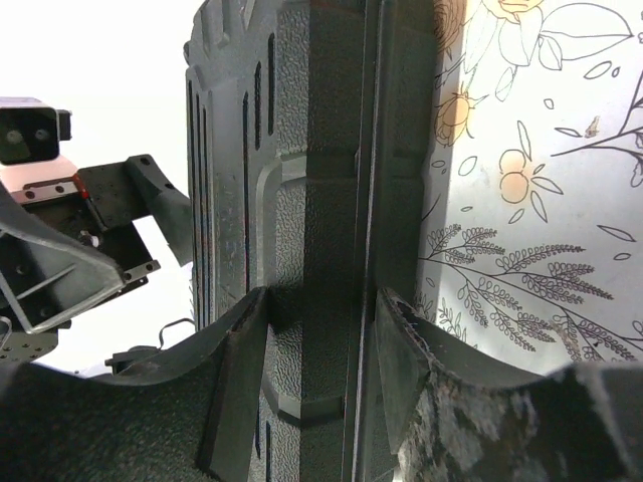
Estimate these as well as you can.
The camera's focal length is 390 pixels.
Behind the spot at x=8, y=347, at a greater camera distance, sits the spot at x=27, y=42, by 311 millimetres.
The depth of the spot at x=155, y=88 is 756 millimetres.
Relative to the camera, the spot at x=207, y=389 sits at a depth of 72 millimetres.
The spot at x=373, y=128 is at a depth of 132 millimetres.
